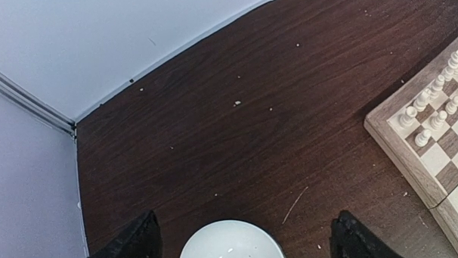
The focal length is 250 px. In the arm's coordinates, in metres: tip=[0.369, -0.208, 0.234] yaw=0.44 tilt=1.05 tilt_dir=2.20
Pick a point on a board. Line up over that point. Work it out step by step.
Board: pixel (440, 169)
Spot straight below the gripper: (302, 237)
Gap right in the image: about 0.176 m
Gap up in the image: about 0.047 m
Image right, in the arm's axes = (cos(yaw), sin(yaw)) = (cos(0.44), sin(0.44)) = (0.905, 0.426)
Image up, in the arm's axes = (-sin(yaw), cos(yaw)) = (-0.426, 0.905)
Move = gap right * image right + gap up * image up = 0.176 * (0.905, 0.426) + 0.047 * (-0.426, 0.905) = (0.139, 0.118) m
Target = tip + move = (0.369, -0.208) + (0.139, 0.118) = (0.508, -0.090) m
Length of the move = sqrt(0.139^2 + 0.118^2) = 0.182 m
Lined up already (within 0.02 m)? 0.182 >= 0.02, so no
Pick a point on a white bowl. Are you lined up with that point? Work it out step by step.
White bowl: pixel (225, 244)
Spot straight below the gripper: (302, 237)
Gap right in the image: about -0.084 m
Gap up in the image: about -0.006 m
Image right, in the arm's axes = (cos(yaw), sin(yaw)) = (cos(0.44), sin(0.44)) = (0.905, 0.426)
Image up, in the arm's axes = (-sin(yaw), cos(yaw)) = (-0.426, 0.905)
Move = gap right * image right + gap up * image up = -0.084 * (0.905, 0.426) + (-0.006) * (-0.426, 0.905) = (-0.073, -0.041) m
Target = tip + move = (0.369, -0.208) + (-0.073, -0.041) = (0.296, -0.249) m
Length of the move = sqrt((-0.073)^2 + (-0.041)^2) = 0.084 m
Lined up (within 0.02 m)? 0.084 >= 0.02, so no
